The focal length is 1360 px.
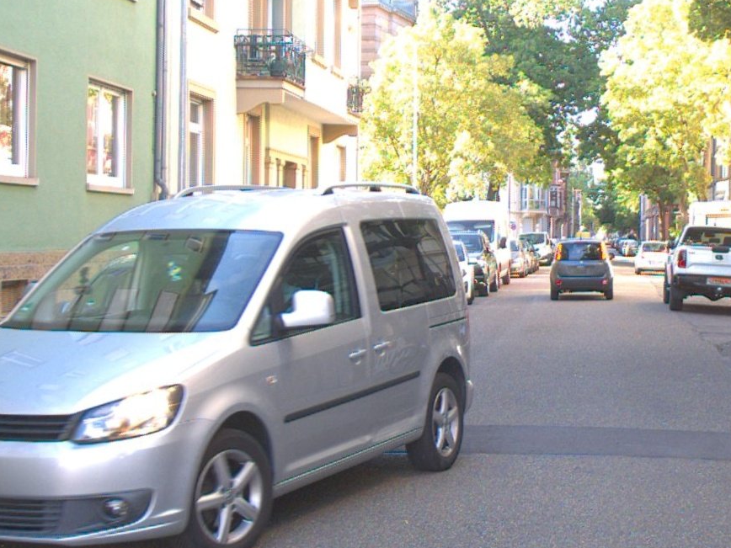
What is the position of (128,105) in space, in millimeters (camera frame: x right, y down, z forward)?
(-3838, -2598, 22214)

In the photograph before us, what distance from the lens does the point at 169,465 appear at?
6.36 metres

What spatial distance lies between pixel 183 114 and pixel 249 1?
618 cm

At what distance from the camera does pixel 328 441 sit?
747 cm

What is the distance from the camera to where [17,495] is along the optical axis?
21.2ft

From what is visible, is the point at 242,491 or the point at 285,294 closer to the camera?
the point at 242,491

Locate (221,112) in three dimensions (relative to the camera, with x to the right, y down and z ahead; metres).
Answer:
(-2.87, -3.07, 27.16)

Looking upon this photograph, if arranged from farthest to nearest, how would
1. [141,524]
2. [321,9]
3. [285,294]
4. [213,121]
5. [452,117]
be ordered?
[452,117], [321,9], [213,121], [285,294], [141,524]

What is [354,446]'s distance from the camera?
774 centimetres

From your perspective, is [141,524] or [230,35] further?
[230,35]

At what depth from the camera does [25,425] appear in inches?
249

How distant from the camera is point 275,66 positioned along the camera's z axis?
2820 centimetres

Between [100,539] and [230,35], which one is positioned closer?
[100,539]

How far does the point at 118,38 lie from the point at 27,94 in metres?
3.25

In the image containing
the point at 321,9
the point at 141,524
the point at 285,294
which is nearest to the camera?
the point at 141,524

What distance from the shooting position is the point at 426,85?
191ft

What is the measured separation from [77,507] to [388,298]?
2540 mm

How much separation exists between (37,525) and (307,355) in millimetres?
1616

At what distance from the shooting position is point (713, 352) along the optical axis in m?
18.8

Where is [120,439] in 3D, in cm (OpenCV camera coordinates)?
(-112, 72, 632)

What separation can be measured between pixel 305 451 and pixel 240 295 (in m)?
1.89

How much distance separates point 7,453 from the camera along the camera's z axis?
647cm

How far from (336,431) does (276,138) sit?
24.2 meters
